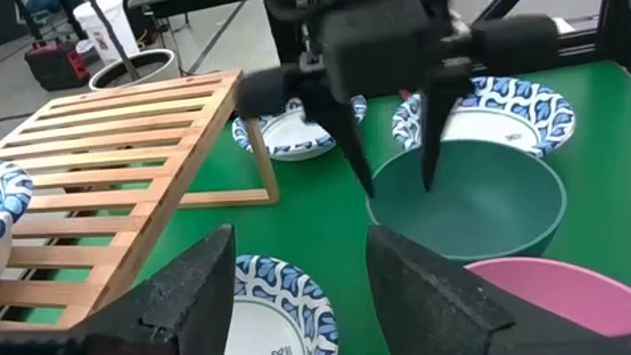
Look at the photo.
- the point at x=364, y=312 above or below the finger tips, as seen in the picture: Below.
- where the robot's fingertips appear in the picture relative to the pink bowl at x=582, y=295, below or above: Above.
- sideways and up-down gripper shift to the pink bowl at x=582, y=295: 186 millimeters to the right, then 108 millimeters down.
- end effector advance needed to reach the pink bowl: 124 millimeters.
